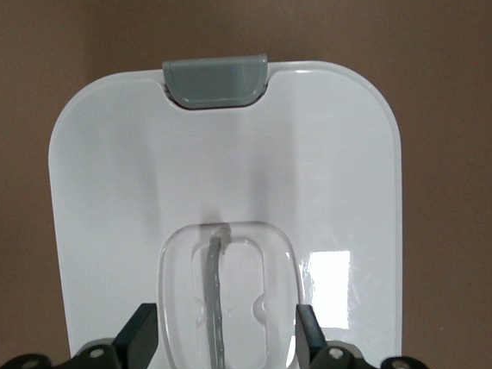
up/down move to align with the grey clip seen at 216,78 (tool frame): up by 13.4 cm
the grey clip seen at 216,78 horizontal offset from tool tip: left by 0.8 cm
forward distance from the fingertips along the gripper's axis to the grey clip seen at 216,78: 5.0 cm
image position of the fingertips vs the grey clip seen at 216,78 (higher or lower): lower
